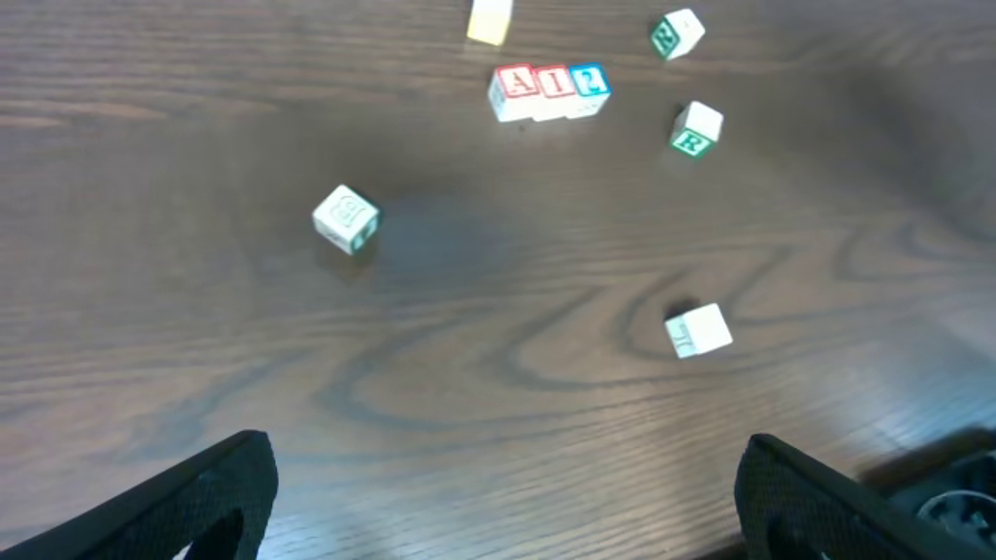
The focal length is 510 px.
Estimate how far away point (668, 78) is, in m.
0.472
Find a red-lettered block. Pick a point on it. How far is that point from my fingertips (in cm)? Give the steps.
Where the fingertips would meet: at (497, 459), depth ≈ 9.5 cm
Red-lettered block: at (514, 92), depth ≈ 38.9 cm
Ahead = object depth − fingertip depth = 38.9 − 9.5 = 29.4 cm
Right of the fingertips ≈ 1.0 cm
Down from the fingertips ≈ -17.8 cm
Total distance = √(ahead² + right² + down²) = √(29.4² + 1.0² + (-17.8)²) = 34.4 cm
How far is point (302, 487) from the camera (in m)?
0.304
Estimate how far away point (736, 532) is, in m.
0.359
